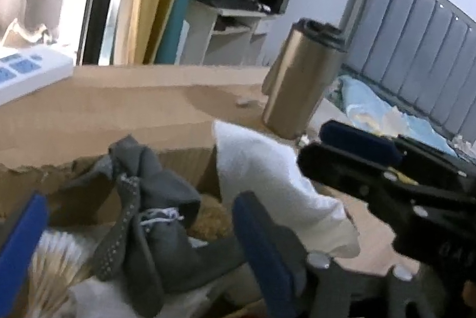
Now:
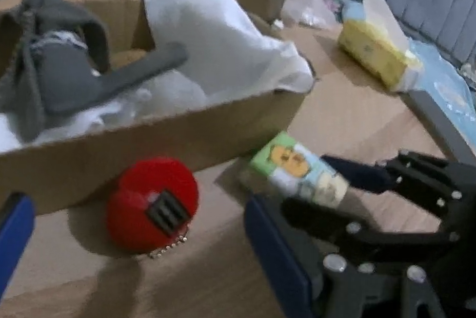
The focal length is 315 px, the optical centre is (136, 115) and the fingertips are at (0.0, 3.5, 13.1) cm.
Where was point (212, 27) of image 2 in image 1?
[275, 184]
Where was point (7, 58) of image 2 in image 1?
[94, 210]
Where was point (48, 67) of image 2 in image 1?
[162, 250]
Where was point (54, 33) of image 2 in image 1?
[161, 210]
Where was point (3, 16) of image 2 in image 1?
[97, 173]
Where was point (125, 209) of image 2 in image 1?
out of view
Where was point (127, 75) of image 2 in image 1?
[228, 258]
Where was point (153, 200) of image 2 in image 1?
out of view
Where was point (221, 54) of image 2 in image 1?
[279, 208]
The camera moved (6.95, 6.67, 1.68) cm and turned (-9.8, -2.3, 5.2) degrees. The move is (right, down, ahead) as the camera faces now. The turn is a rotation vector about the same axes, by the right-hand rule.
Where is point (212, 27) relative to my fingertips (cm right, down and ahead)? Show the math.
In image 1: (275, 184)
Lens distortion: too large to triangulate
Depth by eye ≈ 21.0 cm
Right of the camera ≈ 5.3 cm
Down from the camera ≈ -6.1 cm
From the fingertips = (right, down, depth) - fingertips = (5.3, -6.1, 21.0) - (0.0, 3.5, 13.1) = (5.3, -9.6, 7.9) cm
Would the fingertips close on that exact spot? no
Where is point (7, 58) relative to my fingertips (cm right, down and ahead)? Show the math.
In image 1: (94, 210)
Lens distortion: too large to triangulate
Depth by eye ≈ 21.0 cm
Right of the camera ≈ -9.3 cm
Down from the camera ≈ -4.1 cm
From the fingertips = (right, down, depth) - fingertips = (-9.3, -4.1, 21.0) - (0.0, 3.5, 13.1) = (-9.3, -7.6, 7.9) cm
Would the fingertips close on that exact spot? no
